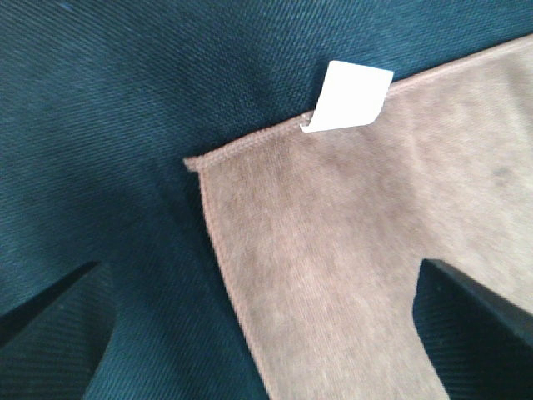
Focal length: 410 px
(1) Homework: in the wrist camera image, how far above or below the gripper axis is the white tag at (354, 89), in cm? Number only. Use signs: + is down.
Solution: -4.8
(2) Give the horizontal offset in the image from the fingertips to the white tag at (354, 89). [cm] Number only. Count right as positive.
Solution: 3.8
